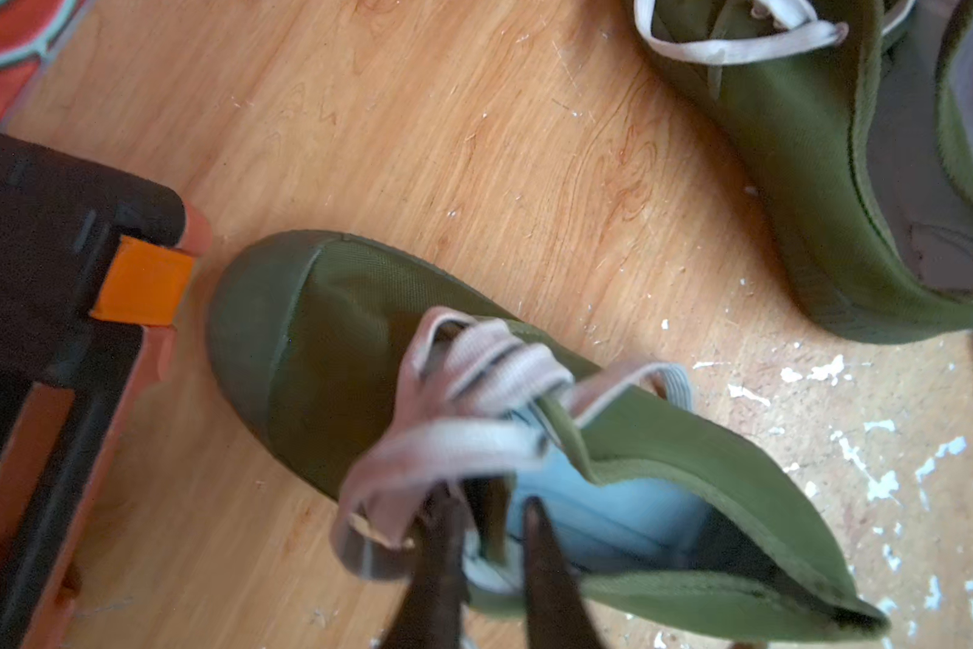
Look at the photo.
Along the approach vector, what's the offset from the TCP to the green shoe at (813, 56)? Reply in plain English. The green shoe at (813, 56) is 0.130 m ahead.
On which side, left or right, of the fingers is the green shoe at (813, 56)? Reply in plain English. I'm going with right.
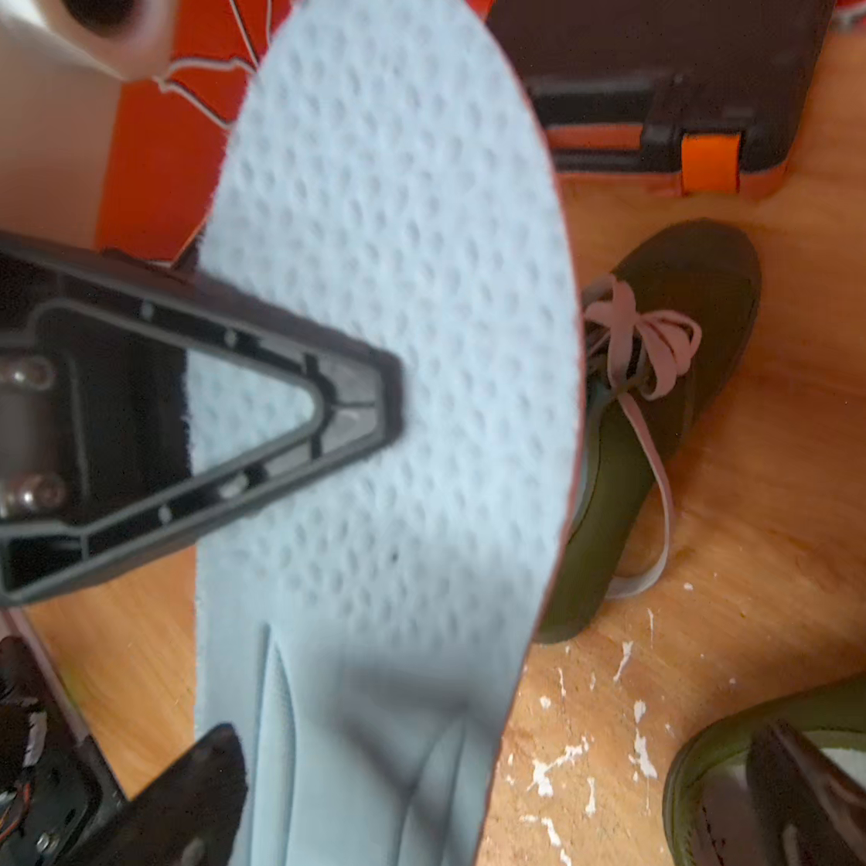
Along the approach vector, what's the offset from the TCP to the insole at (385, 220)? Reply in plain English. The insole at (385, 220) is 0.040 m ahead.
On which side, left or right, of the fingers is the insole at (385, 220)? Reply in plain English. I'm going with left.
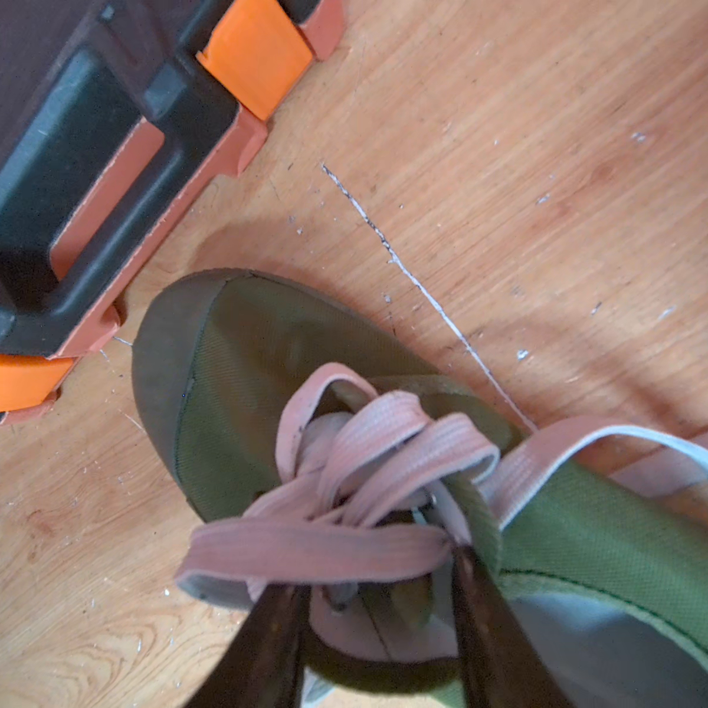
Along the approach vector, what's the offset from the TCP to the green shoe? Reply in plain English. The green shoe is 0.051 m ahead.
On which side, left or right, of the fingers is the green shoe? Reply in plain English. I'm going with left.
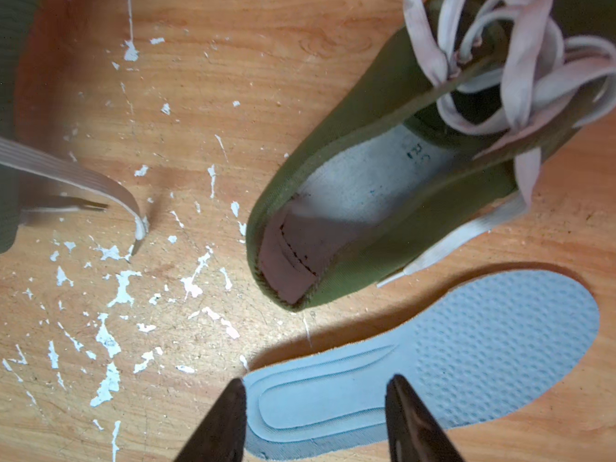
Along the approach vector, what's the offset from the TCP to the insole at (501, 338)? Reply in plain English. The insole at (501, 338) is 0.086 m ahead.
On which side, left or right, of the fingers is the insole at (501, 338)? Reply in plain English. I'm going with right.
